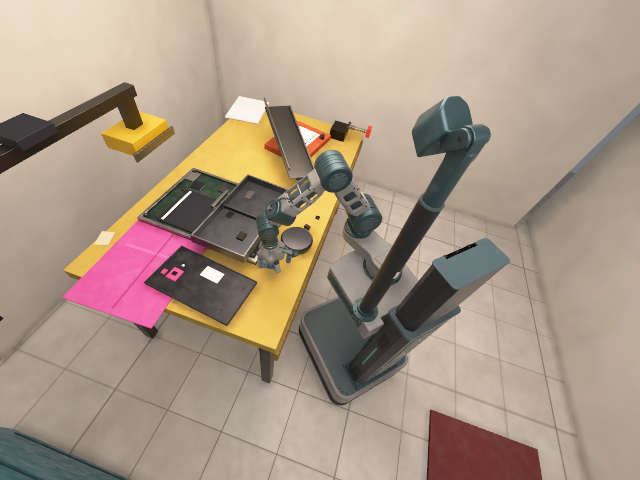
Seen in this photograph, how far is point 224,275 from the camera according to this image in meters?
1.12

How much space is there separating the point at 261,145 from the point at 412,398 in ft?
5.71

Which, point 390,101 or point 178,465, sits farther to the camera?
point 390,101

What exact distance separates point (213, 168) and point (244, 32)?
1.35 m

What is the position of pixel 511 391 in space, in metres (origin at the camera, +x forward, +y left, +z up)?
(1.752, -1.186, -0.938)

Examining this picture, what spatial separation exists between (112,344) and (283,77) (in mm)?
2220

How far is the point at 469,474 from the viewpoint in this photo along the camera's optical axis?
1.44 meters

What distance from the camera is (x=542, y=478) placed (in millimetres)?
1494

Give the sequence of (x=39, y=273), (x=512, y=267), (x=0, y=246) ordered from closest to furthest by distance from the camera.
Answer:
(x=0, y=246), (x=39, y=273), (x=512, y=267)

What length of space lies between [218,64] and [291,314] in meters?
2.30

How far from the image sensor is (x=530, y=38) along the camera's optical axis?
170.0 cm

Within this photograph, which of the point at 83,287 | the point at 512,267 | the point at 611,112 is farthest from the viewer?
the point at 512,267

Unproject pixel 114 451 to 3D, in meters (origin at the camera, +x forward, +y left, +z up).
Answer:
(1.323, 0.960, -0.988)

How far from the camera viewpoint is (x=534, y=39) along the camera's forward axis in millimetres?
1698

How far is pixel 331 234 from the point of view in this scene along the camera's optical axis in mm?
2339

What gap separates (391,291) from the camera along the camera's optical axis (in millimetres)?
1055

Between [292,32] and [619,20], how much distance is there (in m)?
1.93

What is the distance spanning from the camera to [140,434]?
1.37 meters

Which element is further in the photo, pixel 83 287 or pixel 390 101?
pixel 390 101

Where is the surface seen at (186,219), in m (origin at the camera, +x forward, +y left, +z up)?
(1.252, 0.590, 0.091)

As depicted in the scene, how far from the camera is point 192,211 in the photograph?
1.29m

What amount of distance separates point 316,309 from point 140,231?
965 millimetres
